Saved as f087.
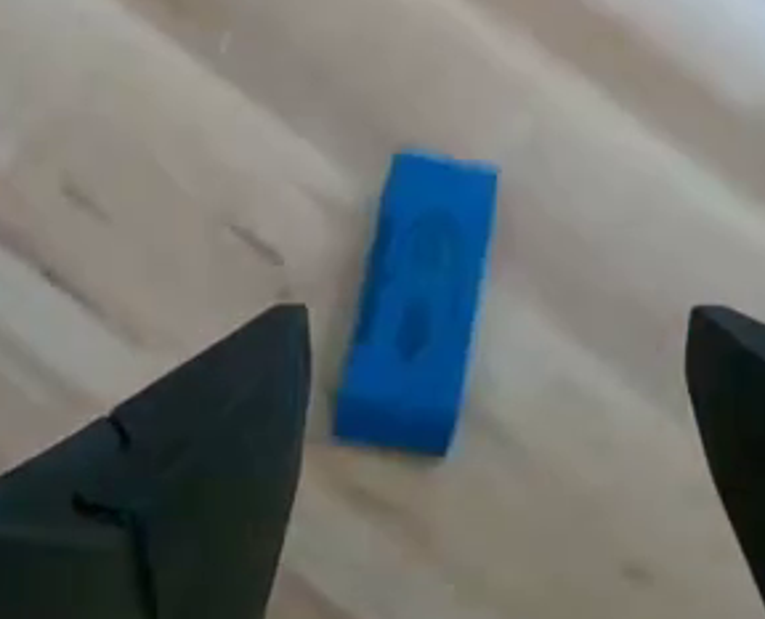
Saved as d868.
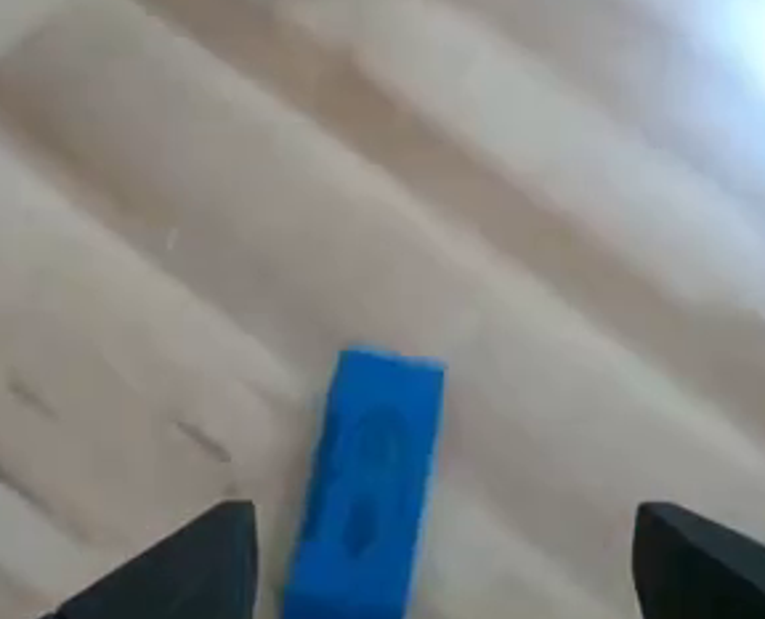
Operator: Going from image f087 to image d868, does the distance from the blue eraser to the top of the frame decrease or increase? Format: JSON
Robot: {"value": "increase"}
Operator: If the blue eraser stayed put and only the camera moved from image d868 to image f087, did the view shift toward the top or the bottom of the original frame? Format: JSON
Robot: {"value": "the bottom"}
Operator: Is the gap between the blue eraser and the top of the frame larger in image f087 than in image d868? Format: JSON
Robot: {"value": "no"}
